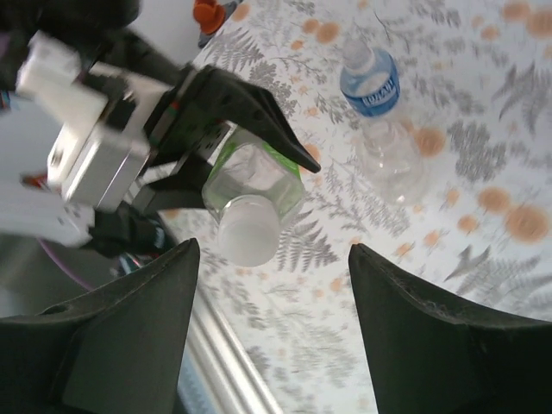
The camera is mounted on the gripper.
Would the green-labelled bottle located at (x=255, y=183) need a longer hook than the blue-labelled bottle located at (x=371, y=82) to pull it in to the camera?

no

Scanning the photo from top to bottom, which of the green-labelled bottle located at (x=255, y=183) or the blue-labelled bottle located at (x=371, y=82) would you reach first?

the blue-labelled bottle

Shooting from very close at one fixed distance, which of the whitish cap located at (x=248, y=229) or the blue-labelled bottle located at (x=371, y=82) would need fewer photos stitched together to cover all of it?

the whitish cap

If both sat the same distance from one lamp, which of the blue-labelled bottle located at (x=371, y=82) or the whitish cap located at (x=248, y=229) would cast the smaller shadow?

the whitish cap

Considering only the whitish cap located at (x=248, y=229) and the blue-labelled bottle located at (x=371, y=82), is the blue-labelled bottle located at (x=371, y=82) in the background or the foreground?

the background

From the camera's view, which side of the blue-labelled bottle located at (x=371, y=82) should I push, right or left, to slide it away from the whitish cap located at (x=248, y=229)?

left

